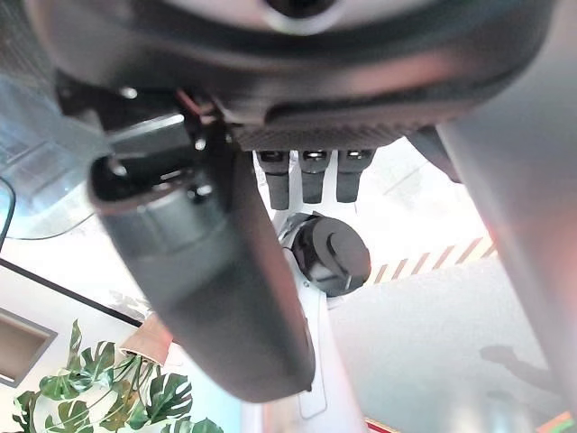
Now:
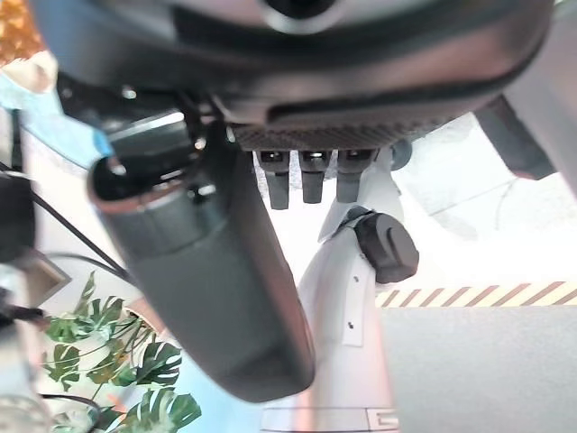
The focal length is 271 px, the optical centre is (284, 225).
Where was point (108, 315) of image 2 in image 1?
[102, 362]
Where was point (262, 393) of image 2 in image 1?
on the gripper
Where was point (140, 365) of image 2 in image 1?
[149, 404]
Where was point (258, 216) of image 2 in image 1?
on the gripper
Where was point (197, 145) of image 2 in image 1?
on the gripper
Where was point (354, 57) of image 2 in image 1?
on the gripper
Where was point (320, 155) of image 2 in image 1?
on the gripper
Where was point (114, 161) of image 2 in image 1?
on the gripper
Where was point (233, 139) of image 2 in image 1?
on the gripper
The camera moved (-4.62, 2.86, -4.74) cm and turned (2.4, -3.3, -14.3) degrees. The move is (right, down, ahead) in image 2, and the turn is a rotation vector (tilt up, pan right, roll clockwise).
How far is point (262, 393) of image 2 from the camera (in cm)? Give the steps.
Match in image 1: it moves with the camera, so can't triangulate
Depth ≈ 8.6 cm
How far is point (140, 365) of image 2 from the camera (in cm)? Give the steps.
Match in image 1: (149, 404)
Lens distortion: small
With the camera's turn undone = (149, 404) rotated by (-2.4, 3.3, 14.3) degrees = (124, 377)
Shift in x = 124 - 140 = -16 px
Pixels from centre = 124 - 284 = -160 px
Depth = (focal length · move right - pixels from centre · move ahead) / shift = (271 · (-4.62) - (-160) · (-4.74)) / (-16) = (-1252.02 - 758.4) / (-16) = -2010.42 / (-16) = 125.7 cm
